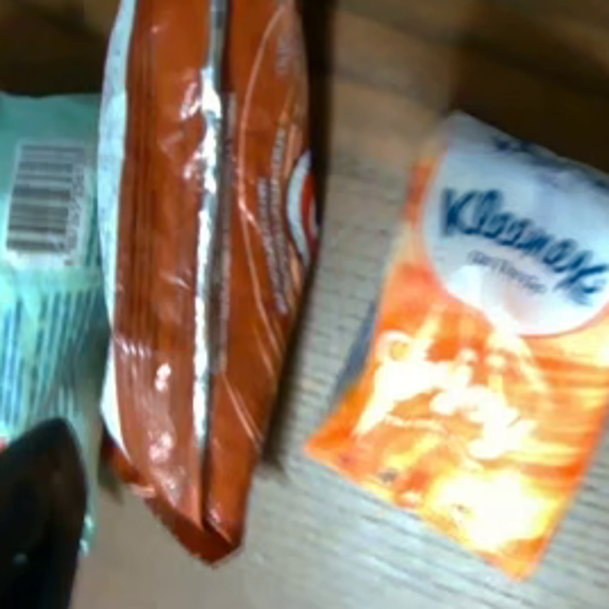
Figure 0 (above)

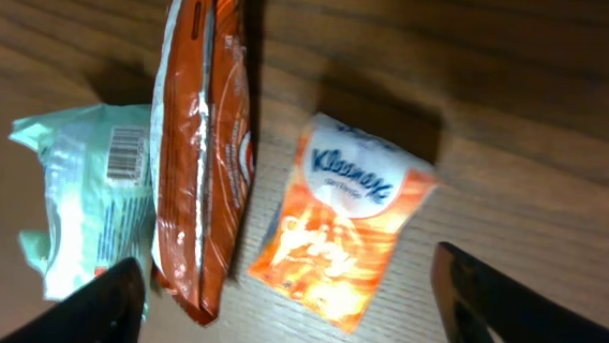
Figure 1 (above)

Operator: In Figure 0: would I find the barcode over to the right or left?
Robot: Left.
